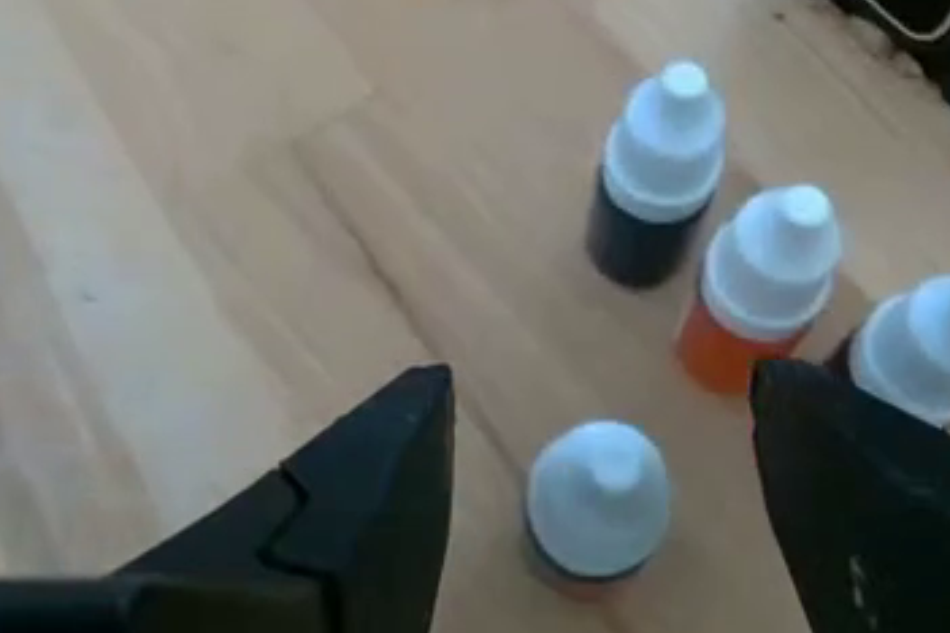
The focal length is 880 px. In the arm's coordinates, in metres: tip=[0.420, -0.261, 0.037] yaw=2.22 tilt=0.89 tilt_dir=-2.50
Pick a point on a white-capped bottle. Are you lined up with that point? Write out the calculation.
White-capped bottle: at (932, 353)
Going straight down, the gripper lands at: (576, 463)
Error right in the image ≈ 0.040 m
Error up in the image ≈ 0.002 m
Image right, in the arm's axes = (cos(yaw), sin(yaw)) = (cos(2.22), sin(2.22)) = (-0.605, 0.797)
Image up, in the arm's axes = (-sin(yaw), cos(yaw)) = (-0.797, -0.605)
Move = error right × image right + error up × image up = 0.040 × (-0.605, 0.797) + 0.002 × (-0.797, -0.605) = (-0.026, 0.031) m
Goal = tip + move = (0.420, -0.261) + (-0.026, 0.031) = (0.394, -0.230) m
Distance to move = √((-0.026)² + 0.031²) = 0.040 m
Lined up (within 0.02 m)? 0.040 ≥ 0.02, so no
